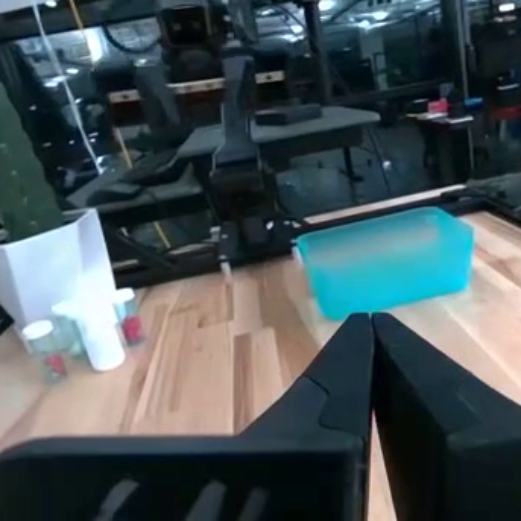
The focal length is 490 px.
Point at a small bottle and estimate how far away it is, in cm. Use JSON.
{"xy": [125, 299], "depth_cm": 52.6}
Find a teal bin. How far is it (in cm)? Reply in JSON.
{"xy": [388, 262], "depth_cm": 50.7}
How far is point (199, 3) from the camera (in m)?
0.468
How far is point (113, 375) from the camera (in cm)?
48.5
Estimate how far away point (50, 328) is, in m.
0.482
